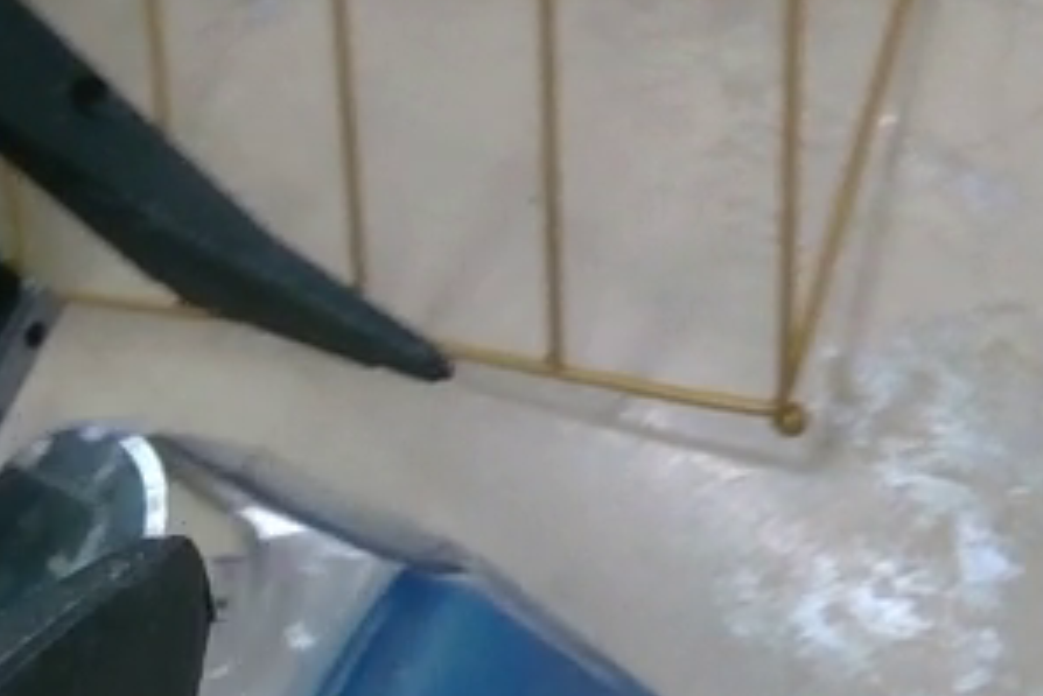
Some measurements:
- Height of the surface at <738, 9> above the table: 0.0 centimeters
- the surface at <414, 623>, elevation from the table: 23.8 centimeters
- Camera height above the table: 47.4 centimeters
